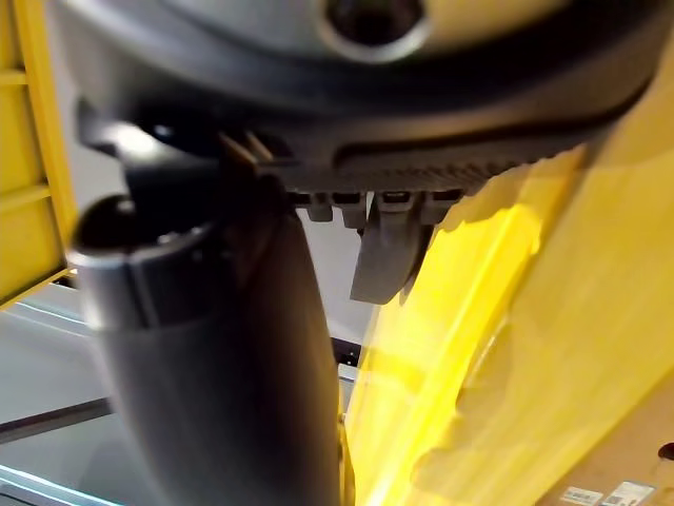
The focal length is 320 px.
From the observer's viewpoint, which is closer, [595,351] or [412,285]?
[595,351]

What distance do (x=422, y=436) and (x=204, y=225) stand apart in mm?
78

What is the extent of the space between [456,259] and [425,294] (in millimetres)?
20

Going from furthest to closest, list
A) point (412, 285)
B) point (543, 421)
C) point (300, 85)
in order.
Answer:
point (412, 285) > point (543, 421) > point (300, 85)

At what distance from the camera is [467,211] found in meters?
0.07

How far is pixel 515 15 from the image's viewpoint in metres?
0.04

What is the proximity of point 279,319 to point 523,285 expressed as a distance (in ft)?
0.15

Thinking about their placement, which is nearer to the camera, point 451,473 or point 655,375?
point 655,375

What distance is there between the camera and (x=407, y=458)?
0.10 m

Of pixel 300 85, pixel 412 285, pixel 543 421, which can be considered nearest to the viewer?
pixel 300 85

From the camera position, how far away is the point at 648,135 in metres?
0.06

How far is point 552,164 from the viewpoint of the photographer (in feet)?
0.23

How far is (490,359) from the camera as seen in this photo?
6.9 centimetres

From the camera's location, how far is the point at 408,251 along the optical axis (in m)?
0.09

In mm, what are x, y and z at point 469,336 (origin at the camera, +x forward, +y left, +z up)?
(69, -27, -17)

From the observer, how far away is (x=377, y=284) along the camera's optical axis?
139 mm

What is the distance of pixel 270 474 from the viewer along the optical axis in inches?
2.66

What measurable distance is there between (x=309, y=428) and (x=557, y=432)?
57mm

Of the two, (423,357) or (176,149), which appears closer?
(176,149)

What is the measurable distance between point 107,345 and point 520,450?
3.63 inches

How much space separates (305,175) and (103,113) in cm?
3.5

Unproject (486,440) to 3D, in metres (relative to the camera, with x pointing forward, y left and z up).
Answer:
(0.080, -0.035, -0.045)

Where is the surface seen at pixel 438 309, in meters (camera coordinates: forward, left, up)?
(0.082, -0.024, -0.013)
